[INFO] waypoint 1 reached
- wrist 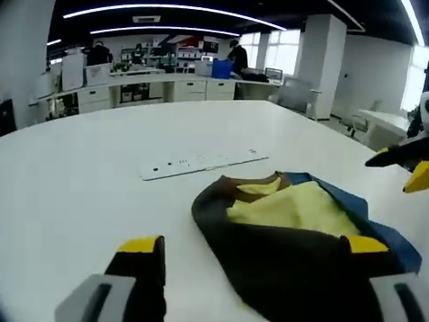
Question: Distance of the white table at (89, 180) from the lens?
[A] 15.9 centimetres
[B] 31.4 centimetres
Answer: [B]

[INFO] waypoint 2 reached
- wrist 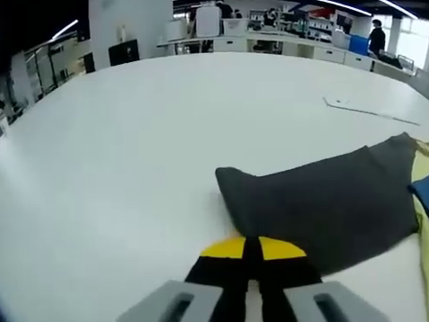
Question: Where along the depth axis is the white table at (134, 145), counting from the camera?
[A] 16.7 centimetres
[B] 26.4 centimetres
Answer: [B]

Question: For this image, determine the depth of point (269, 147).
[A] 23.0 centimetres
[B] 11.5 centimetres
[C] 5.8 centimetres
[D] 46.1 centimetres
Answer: [A]

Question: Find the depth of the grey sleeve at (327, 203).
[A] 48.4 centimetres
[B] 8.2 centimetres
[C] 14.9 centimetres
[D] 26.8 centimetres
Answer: [C]

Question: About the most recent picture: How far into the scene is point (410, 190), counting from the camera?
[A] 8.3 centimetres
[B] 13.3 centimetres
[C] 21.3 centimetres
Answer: [B]

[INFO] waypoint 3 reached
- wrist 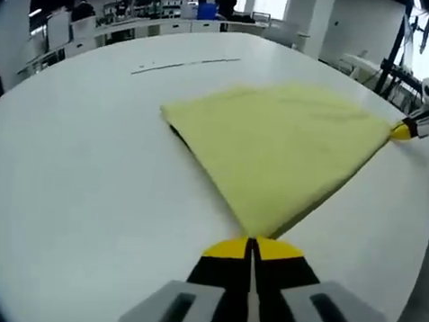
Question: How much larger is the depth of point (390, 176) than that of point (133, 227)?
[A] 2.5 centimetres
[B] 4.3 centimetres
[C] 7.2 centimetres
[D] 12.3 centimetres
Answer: [B]

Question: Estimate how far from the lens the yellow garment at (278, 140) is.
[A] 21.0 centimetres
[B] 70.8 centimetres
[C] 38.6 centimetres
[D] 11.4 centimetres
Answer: [A]

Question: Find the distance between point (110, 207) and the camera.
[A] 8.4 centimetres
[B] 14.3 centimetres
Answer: [B]

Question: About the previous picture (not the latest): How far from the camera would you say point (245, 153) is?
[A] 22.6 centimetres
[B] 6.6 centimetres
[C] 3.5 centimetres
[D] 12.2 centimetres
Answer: [A]

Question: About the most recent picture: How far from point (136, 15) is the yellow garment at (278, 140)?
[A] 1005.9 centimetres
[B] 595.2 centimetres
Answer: [B]

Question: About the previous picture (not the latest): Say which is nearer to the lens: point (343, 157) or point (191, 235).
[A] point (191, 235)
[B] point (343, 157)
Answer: [A]

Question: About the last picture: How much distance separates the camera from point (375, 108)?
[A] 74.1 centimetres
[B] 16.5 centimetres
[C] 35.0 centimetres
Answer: [C]

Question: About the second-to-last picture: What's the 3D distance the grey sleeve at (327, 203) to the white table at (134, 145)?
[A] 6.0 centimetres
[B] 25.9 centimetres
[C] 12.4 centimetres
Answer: [B]

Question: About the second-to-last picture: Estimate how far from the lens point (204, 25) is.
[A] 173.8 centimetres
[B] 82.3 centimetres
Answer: [A]

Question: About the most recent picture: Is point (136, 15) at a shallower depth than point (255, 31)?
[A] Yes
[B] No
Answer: [B]

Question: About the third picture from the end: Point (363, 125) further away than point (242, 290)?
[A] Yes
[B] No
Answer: [A]

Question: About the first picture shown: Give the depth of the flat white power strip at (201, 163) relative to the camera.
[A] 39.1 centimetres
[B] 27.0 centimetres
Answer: [A]

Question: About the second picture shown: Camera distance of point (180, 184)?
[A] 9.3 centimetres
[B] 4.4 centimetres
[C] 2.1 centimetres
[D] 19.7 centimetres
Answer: [D]

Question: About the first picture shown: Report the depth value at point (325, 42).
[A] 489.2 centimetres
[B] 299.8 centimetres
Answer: [B]

